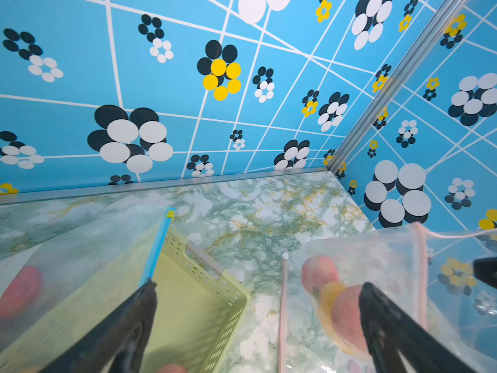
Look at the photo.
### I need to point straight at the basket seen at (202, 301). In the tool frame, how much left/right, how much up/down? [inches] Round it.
left 4 in and down 12 in

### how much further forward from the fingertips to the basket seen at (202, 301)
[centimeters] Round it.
about 19 cm

